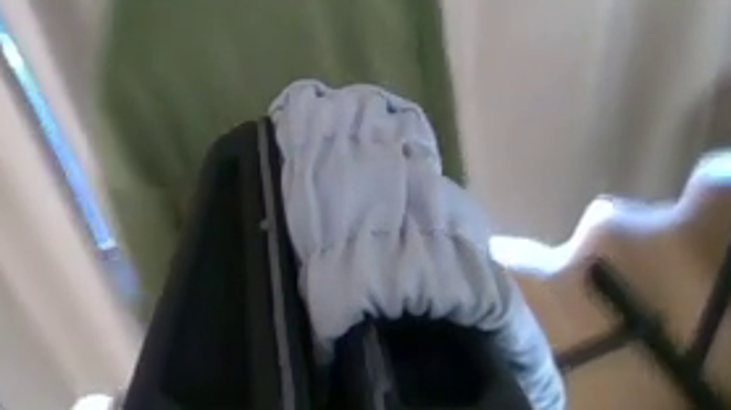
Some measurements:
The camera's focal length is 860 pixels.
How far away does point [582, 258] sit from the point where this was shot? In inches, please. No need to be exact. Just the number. 51
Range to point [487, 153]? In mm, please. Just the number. 1016
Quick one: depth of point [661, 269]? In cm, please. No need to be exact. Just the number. 130
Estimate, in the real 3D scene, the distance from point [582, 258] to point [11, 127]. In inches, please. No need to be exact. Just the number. 34
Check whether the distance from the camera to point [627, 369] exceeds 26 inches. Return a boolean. True
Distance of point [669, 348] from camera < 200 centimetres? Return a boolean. True
